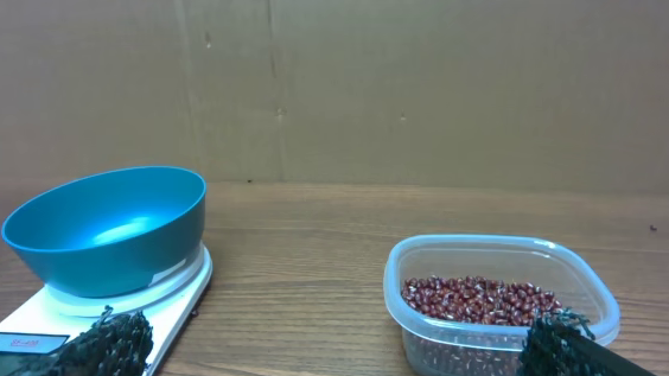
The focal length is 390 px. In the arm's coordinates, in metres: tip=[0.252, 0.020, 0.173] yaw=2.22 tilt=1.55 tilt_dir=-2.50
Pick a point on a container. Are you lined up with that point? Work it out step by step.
Container: pixel (460, 352)
Spot straight below the gripper: below the image
Offset right in the image ≈ 0.077 m
Offset up in the image ≈ 0.113 m
Image right, in the arm's axes = (cos(yaw), sin(yaw)) = (cos(2.22), sin(2.22)) = (-0.605, 0.797)
Image up, in the arm's axes = (-sin(yaw), cos(yaw)) = (-0.797, -0.605)
Move = offset right × image right + offset up × image up = 0.077 × (-0.605, 0.797) + 0.113 × (-0.797, -0.605) = (-0.137, -0.007) m
Target = tip + move = (0.252, 0.020) + (-0.137, -0.007) = (0.115, 0.013) m
Length of the move = √((-0.137)² + (-0.007)²) = 0.137 m
Lined up (within 0.02 m)? 0.137 ≥ 0.02, so no
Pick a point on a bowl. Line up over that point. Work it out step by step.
Bowl: pixel (110, 228)
Spot straight below the gripper: below the image
Offset right in the image ≈ -0.256 m
Offset up in the image ≈ 0.292 m
Image right, in the arm's axes = (cos(yaw), sin(yaw)) = (cos(2.22), sin(2.22)) = (-0.605, 0.797)
Image up, in the arm's axes = (-sin(yaw), cos(yaw)) = (-0.797, -0.605)
Move = offset right × image right + offset up × image up = -0.256 × (-0.605, 0.797) + 0.292 × (-0.797, -0.605) = (-0.078, -0.381) m
Target = tip + move = (0.252, 0.020) + (-0.078, -0.381) = (0.174, -0.361) m
Length of the move = √((-0.078)² + (-0.381)²) = 0.389 m
Already lined up (within 0.02 m)? 0.389 ≥ 0.02, so no
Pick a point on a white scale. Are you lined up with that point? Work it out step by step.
White scale: pixel (57, 314)
Spot straight below the gripper: below the image
Offset right in the image ≈ -0.252 m
Offset up in the image ≈ 0.185 m
Image right, in the arm's axes = (cos(yaw), sin(yaw)) = (cos(2.22), sin(2.22)) = (-0.605, 0.797)
Image up, in the arm's axes = (-sin(yaw), cos(yaw)) = (-0.797, -0.605)
Move = offset right × image right + offset up × image up = -0.252 × (-0.605, 0.797) + 0.185 × (-0.797, -0.605) = (0.005, -0.313) m
Target = tip + move = (0.252, 0.020) + (0.005, -0.313) = (0.257, -0.293) m
Length of the move = √(0.005² + (-0.313)²) = 0.313 m
Lined up (within 0.02 m)? 0.313 ≥ 0.02, so no
